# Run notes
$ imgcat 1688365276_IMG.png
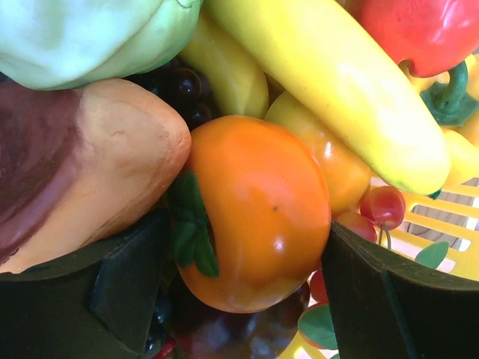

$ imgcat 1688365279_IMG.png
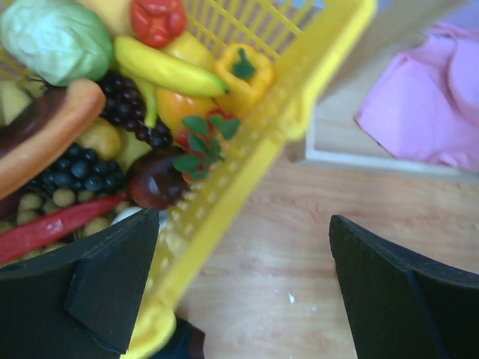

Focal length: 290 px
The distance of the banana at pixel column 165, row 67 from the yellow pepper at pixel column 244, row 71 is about 0.090 m.
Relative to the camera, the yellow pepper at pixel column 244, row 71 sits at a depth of 0.340 m.
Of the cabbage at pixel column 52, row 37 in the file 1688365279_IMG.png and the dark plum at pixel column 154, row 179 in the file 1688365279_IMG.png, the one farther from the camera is the dark plum.
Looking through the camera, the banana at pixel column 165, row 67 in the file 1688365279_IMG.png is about 0.314 m away.
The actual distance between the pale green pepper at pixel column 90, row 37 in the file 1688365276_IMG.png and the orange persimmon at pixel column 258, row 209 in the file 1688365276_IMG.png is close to 0.070 m.
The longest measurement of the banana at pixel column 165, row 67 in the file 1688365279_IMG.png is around 0.135 m.
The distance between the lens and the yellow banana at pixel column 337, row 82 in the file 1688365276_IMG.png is 0.105 m.
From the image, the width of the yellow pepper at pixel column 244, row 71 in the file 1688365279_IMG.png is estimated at 0.066 m.
